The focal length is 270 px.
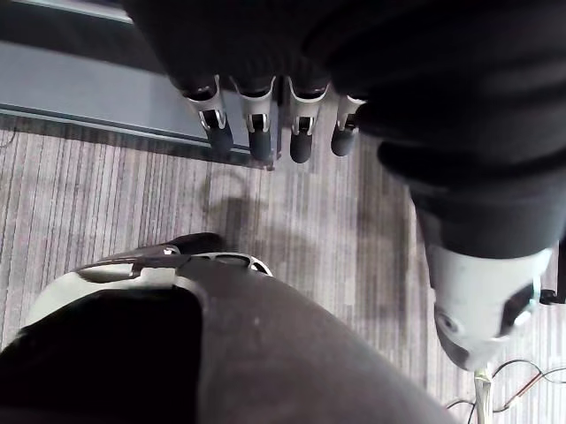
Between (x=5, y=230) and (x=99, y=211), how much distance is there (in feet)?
0.462

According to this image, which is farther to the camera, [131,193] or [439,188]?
[131,193]

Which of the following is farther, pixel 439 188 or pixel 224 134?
pixel 224 134

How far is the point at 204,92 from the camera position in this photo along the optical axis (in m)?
0.120

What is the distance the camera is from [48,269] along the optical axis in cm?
46.4

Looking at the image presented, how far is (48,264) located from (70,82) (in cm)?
30.7

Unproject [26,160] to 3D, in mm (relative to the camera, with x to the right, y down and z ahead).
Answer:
(-465, -106, 463)

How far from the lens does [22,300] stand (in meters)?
0.448

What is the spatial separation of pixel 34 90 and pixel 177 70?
0.454 meters

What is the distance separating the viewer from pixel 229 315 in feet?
0.293

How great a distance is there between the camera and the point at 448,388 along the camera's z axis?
776 mm

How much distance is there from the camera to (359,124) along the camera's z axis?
71 mm

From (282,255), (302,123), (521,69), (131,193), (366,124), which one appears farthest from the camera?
(282,255)

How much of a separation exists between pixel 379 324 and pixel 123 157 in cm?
70.7

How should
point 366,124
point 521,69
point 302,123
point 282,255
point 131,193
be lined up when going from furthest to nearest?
point 282,255 → point 131,193 → point 302,123 → point 366,124 → point 521,69

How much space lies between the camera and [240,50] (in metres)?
0.072

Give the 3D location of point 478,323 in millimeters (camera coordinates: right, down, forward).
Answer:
(67, 37, 97)

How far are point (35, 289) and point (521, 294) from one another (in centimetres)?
64.1

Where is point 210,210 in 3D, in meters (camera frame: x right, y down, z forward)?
(-0.174, -0.021, 0.570)

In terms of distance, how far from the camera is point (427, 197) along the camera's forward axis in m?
0.067

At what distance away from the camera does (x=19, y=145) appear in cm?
46.1

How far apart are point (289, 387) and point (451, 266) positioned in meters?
0.061

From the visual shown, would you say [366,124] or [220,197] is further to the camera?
[220,197]
